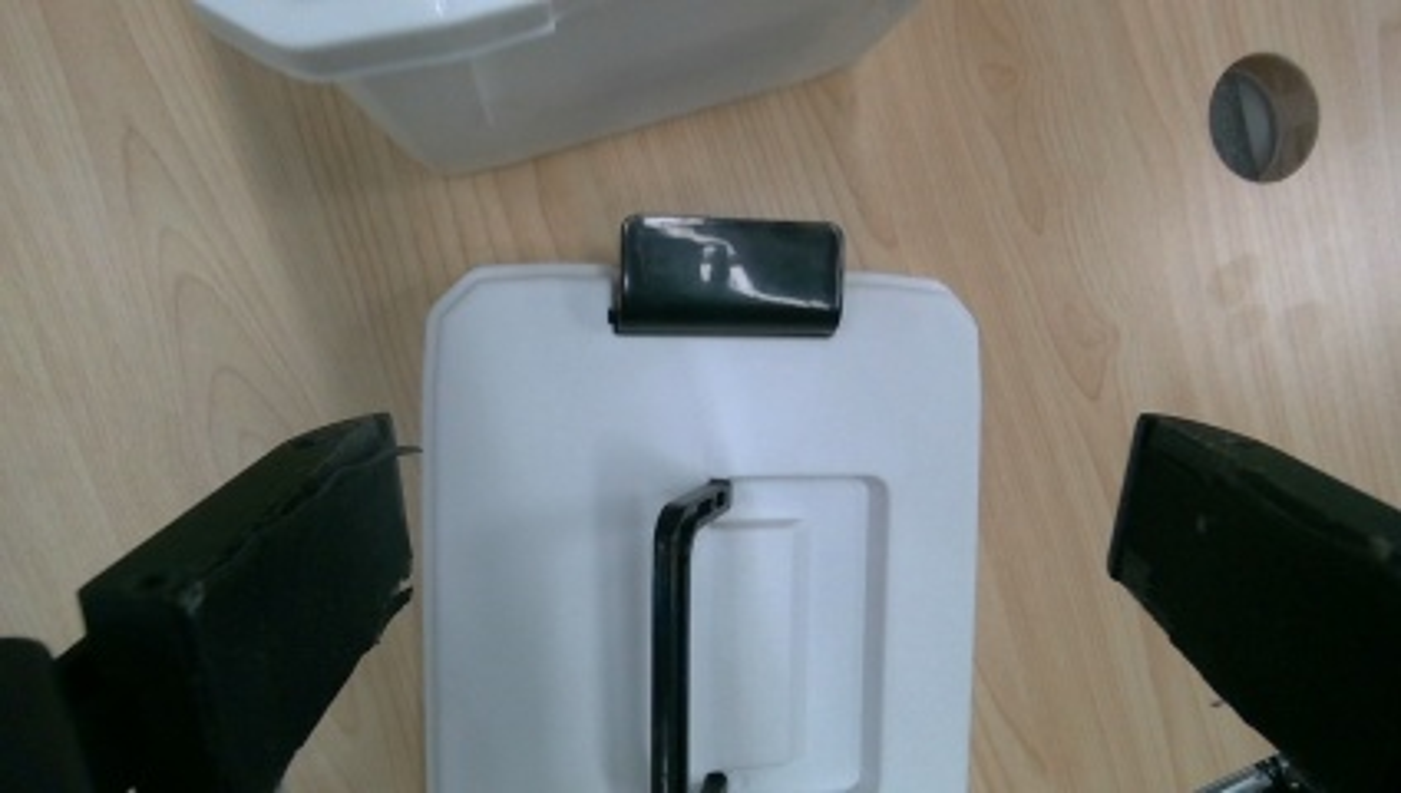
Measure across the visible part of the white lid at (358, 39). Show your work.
Physical span ≈ 4.1 cm
Edge pixels: (226, 39), (513, 39)
Span in pixels = 513 - 226 = 287 px
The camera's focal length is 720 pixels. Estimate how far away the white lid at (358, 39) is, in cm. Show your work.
Distance = focal length · physical span / span in pixels = 720 · 4.1 / 287 = 10.3 cm
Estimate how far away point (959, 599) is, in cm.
23.8
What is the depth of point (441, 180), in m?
0.230
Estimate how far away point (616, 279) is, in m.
0.215
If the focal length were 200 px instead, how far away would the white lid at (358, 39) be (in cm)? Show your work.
Distance = focal length · physical span / span in pixels = 200 · 4.1 / 287 = 2.9 cm
